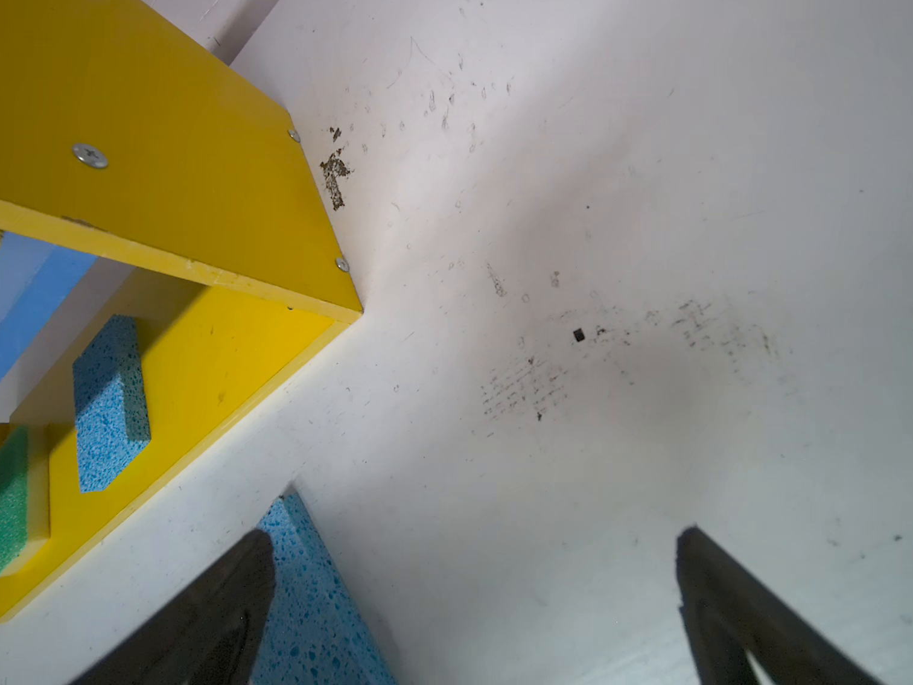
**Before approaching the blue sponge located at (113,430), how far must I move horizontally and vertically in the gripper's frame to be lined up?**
290 mm to the left, 137 mm down

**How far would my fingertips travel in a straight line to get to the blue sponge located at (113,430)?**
Roughly 376 mm

